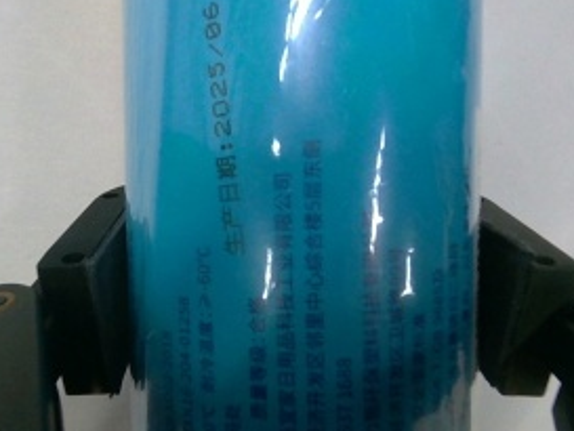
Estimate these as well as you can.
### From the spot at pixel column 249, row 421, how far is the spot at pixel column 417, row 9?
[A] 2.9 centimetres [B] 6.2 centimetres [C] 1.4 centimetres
[B]

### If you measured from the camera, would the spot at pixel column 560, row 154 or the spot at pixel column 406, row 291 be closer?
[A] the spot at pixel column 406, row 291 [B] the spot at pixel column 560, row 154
[A]

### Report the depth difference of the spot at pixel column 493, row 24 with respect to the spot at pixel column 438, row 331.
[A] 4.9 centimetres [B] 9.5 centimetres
[A]

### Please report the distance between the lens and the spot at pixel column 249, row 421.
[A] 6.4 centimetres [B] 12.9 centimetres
[A]

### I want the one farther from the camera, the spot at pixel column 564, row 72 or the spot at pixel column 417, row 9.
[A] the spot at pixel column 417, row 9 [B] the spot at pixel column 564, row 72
[B]

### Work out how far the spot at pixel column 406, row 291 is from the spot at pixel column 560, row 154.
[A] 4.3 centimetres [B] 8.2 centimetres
[B]

